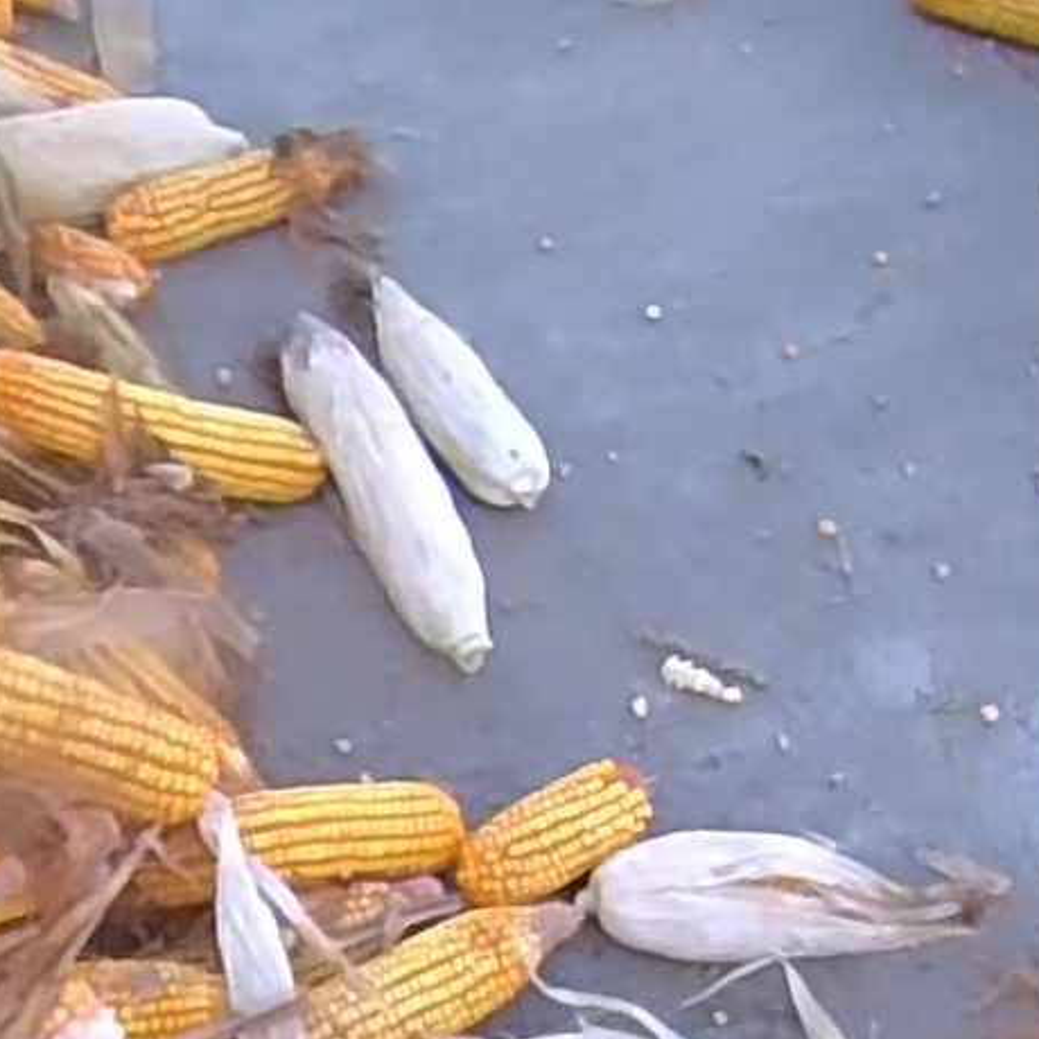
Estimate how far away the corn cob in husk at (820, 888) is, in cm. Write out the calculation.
Edges: (581, 894), (1003, 894)
Real span ≈ 21.0 cm
Span in pixels = 1003 - 581 = 422 px
Focal length ≈ 1520 px
Distance from the camera = focal length * real span / span in pixels = 1520 * 21.0 / 422 = 75.6 cm
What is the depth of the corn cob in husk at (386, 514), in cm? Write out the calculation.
Edges: (302, 313), (479, 669)
Real span ≈ 23.2 cm
Span in pixels = sqrt((479 - 302)^2 + (669 - 313)^2) = 398 px
Distance from the camera = focal length * real span / span in pixels = 1520 * 23.2 / 398 = 88.6 cm
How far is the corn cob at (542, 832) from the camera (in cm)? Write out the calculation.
Edges: (457, 888), (648, 782)
Real span ≈ 11.0 cm
Span in pixels = sqrt((648 - 457)^2 + (888 - 782)^2) = 218 px
Distance from the camera = focal length * real span / span in pixels = 1520 * 11.0 / 218 = 76.7 cm
